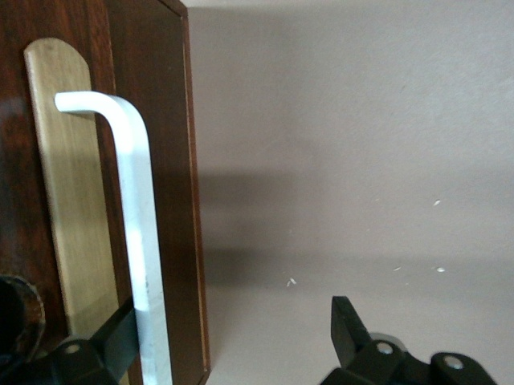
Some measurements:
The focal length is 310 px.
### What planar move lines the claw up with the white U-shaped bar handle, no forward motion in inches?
left by 1.6 / up by 3.8

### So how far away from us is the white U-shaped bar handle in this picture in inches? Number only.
4.5

